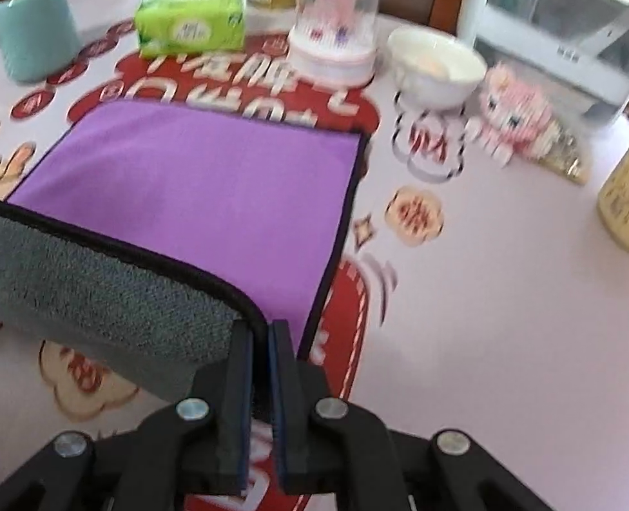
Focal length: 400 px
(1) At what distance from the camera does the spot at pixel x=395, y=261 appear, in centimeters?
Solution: 29.8
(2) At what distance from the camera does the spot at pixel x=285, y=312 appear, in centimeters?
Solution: 26.0
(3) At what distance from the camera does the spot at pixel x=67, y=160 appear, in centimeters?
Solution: 30.6
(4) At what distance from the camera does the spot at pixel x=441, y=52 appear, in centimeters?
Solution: 39.9
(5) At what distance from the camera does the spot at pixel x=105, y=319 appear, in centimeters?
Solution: 14.0
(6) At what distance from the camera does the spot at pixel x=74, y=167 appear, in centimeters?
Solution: 30.2
